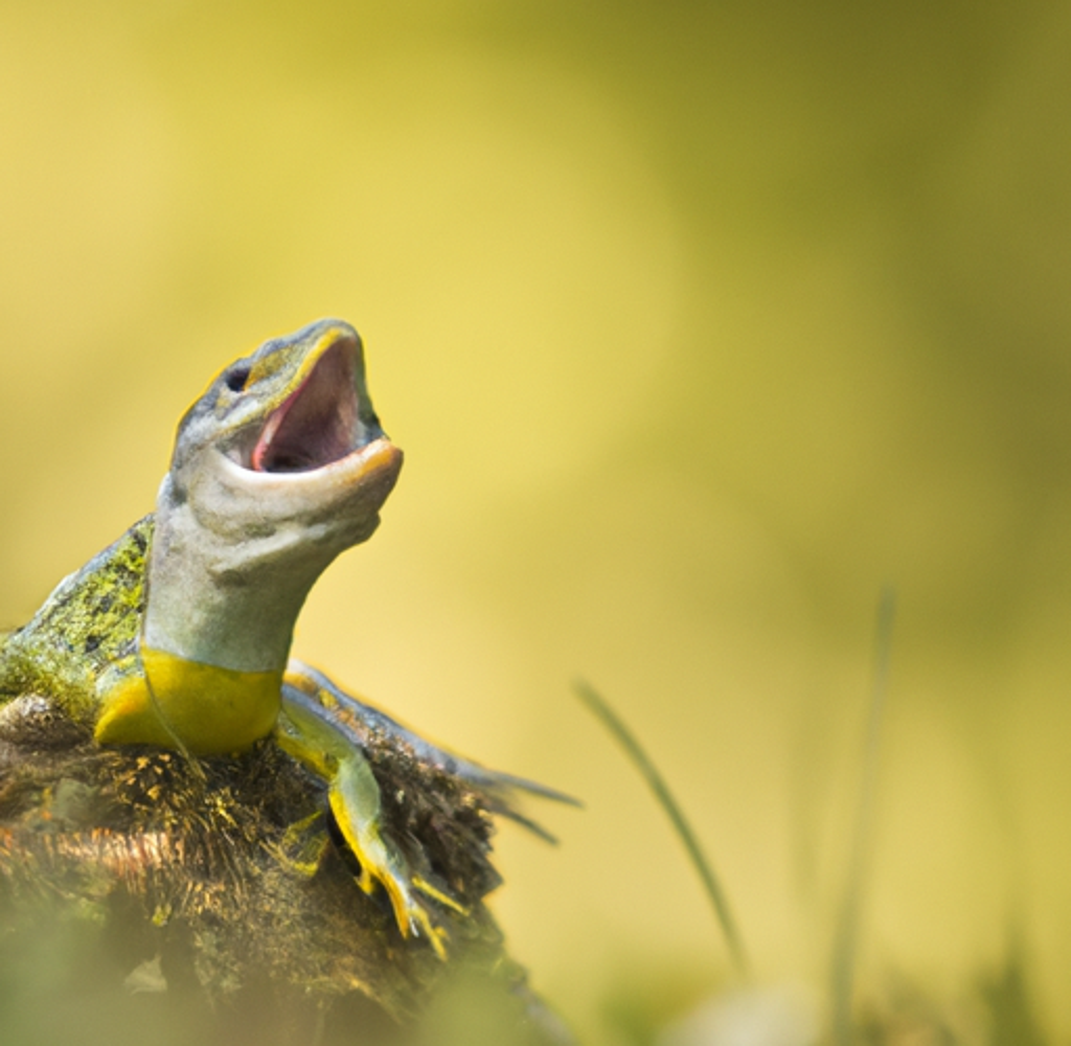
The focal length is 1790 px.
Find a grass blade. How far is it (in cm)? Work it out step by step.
Pixel: (672, 816)
Edge pixels: (582, 680), (747, 973)
Size in the image = √((747 − 582)² + (973 − 680)²) = 336 px
Physical size ≈ 3.5 cm
Depth = focal length × physical size / size in the image = 1790 × 3.5 / 336 = 18.6 cm
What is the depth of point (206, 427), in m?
0.23
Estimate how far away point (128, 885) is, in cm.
20.5
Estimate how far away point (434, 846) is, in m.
0.24
